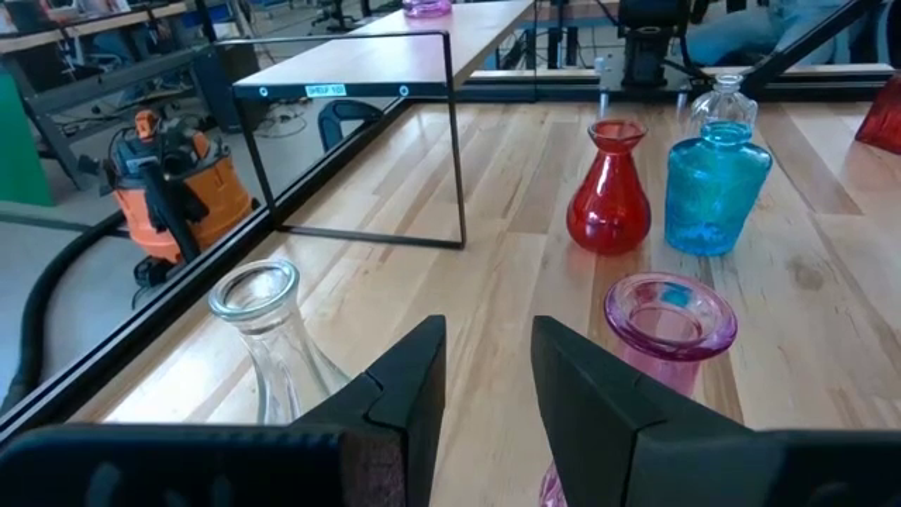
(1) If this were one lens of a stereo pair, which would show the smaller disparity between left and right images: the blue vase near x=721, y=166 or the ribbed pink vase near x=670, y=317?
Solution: the blue vase
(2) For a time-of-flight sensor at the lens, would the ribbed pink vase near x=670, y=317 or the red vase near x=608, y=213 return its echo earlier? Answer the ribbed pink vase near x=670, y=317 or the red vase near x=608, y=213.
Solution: the ribbed pink vase
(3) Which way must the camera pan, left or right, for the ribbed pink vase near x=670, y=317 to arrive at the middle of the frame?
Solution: right
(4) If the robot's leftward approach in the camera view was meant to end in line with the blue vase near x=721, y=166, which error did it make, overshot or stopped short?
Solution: overshot
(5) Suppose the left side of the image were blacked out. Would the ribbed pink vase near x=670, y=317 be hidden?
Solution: no
